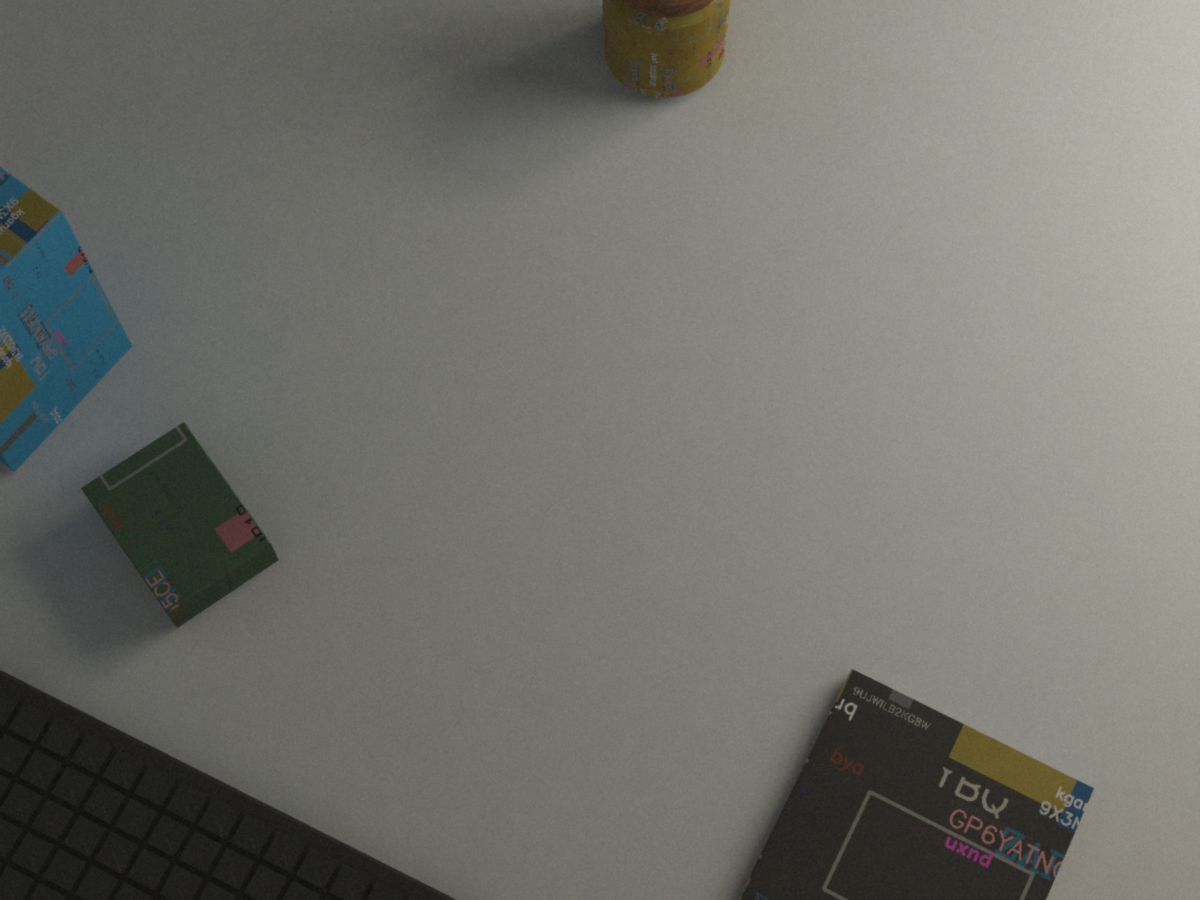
<question>How far into the scene is pixel <514, 795>, counting from the camera?</question>
<answer>Close to 102.3cm.</answer>
<question>What is the depth value of pixel <905, 795>?</question>
<answer>The depth is 101.1cm.</answer>
<question>Range to the box near <180, 524>?</question>
<answer>I'd say 105.0cm.</answer>
<question>Give the depth of pixel <143, 827> relative to the camera.</question>
<answer>100.0cm.</answer>
<question>So how far away from us is pixel <1121, 614> in this picture?</question>
<answer>Estimated at 106.0cm.</answer>
<question>What's the depth of pixel <15, 379> in this frame?</question>
<answer>Approximately 103.2cm.</answer>
<question>Compute the norm of the vector from pixel <56, 526> to the box near <180, 524>.</question>
<answer>Approximately 8.0cm.</answer>
<question>Pixel <170, 491> — depth?</question>
<answer>105.7cm, roughly.</answer>
